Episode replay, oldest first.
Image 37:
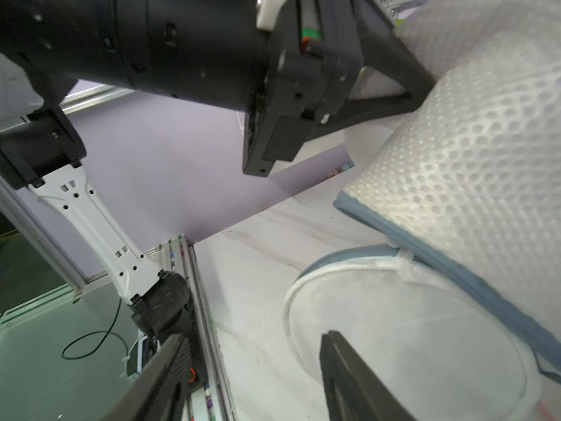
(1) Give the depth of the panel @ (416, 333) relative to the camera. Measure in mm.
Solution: 164 mm
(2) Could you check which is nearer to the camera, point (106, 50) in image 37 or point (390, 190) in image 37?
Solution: Point (106, 50) in image 37
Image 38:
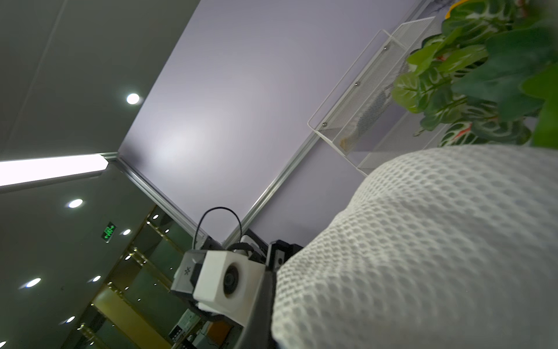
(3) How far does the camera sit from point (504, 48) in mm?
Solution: 149 mm
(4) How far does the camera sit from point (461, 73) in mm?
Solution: 190 mm
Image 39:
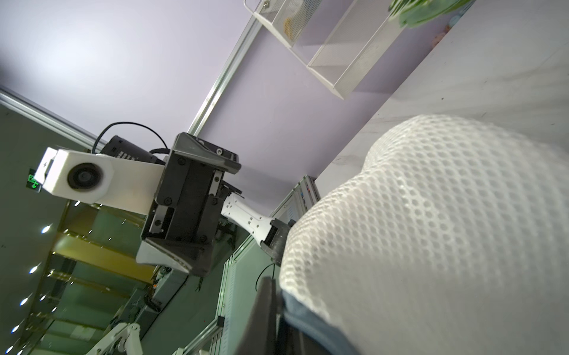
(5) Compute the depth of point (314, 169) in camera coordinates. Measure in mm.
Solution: 725 mm
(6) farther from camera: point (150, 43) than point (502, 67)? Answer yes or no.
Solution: Yes
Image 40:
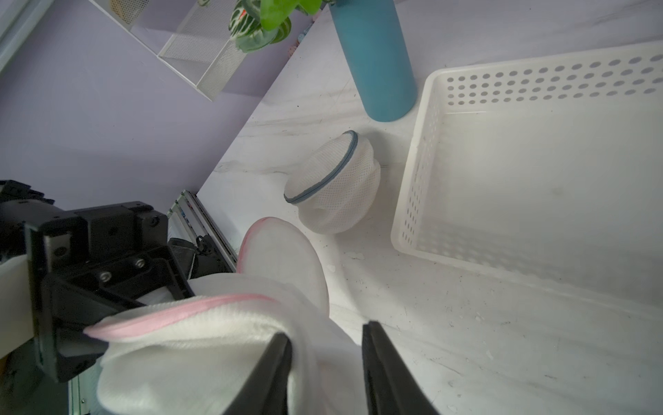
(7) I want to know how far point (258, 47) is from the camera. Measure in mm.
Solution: 280 mm
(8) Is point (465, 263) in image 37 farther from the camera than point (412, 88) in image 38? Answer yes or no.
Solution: No
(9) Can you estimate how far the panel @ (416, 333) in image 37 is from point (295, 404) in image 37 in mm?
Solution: 264 mm
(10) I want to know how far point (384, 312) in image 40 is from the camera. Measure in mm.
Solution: 344 mm
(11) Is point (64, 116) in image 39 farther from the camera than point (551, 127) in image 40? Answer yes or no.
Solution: Yes
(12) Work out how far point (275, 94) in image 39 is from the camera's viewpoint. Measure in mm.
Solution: 585 mm
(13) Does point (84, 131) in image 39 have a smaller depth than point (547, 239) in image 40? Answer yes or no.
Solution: No
